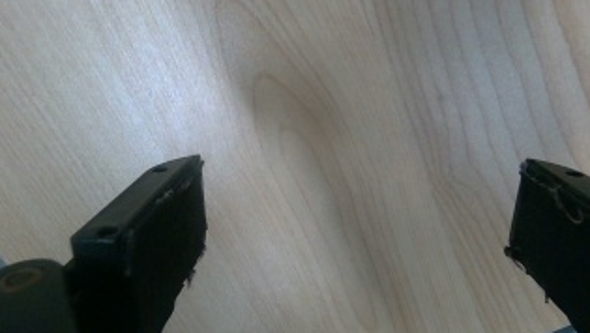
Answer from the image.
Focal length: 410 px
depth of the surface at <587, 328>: 7.4 centimetres
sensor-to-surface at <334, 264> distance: 17.6 centimetres
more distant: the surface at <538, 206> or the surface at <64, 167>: the surface at <64, 167>
